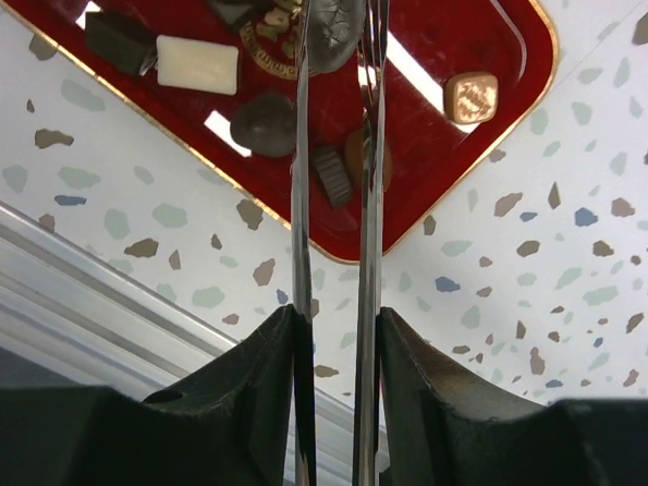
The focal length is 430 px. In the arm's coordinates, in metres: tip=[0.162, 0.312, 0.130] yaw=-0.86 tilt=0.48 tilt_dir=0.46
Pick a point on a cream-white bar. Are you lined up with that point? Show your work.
Cream-white bar: pixel (191, 63)
Spot straight below the gripper: (314, 215)
Gap right in the image ≈ -0.057 m
Gap up in the image ≈ 0.084 m
Image right, in the arm's axes = (cos(yaw), sin(yaw)) = (cos(-0.86), sin(-0.86)) = (0.652, -0.758)
Image up, in the arm's axes = (-sin(yaw), cos(yaw)) = (0.758, 0.652)
Move = gap right × image right + gap up × image up = -0.057 × (0.652, -0.758) + 0.084 × (0.758, 0.652) = (0.027, 0.098) m
Goal = tip + move = (0.162, 0.312) + (0.027, 0.098) = (0.189, 0.410) m
Length of the move = √(0.027² + 0.098²) = 0.102 m
Lined up (within 0.02 m)? 0.102 ≥ 0.02, so no
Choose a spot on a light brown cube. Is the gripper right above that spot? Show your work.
Light brown cube: pixel (471, 93)
Spot straight below the gripper: (314, 215)
Gap right in the image ≈ 0.085 m
Gap up in the image ≈ 0.069 m
Image right, in the arm's axes = (cos(yaw), sin(yaw)) = (cos(-0.86), sin(-0.86)) = (0.652, -0.758)
Image up, in the arm's axes = (-sin(yaw), cos(yaw)) = (0.758, 0.652)
Move = gap right × image right + gap up × image up = 0.085 × (0.652, -0.758) + 0.069 × (0.758, 0.652) = (0.108, -0.019) m
Goal = tip + move = (0.162, 0.312) + (0.108, -0.019) = (0.270, 0.293) m
Length of the move = √(0.108² + (-0.019)²) = 0.110 m
Lined up (within 0.02 m)? 0.110 ≥ 0.02, so no
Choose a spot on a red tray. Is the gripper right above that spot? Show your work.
Red tray: pixel (502, 36)
Spot straight below the gripper: (314, 215)
Gap right in the image ≈ 0.103 m
Gap up in the image ≈ 0.098 m
Image right, in the arm's axes = (cos(yaw), sin(yaw)) = (cos(-0.86), sin(-0.86)) = (0.652, -0.758)
Image up, in the arm's axes = (-sin(yaw), cos(yaw)) = (0.758, 0.652)
Move = gap right × image right + gap up × image up = 0.103 × (0.652, -0.758) + 0.098 × (0.758, 0.652) = (0.141, -0.014) m
Goal = tip + move = (0.162, 0.312) + (0.141, -0.014) = (0.303, 0.298) m
Length of the move = √(0.141² + (-0.014)²) = 0.142 m
Lined up (within 0.02 m)? 0.142 ≥ 0.02, so no
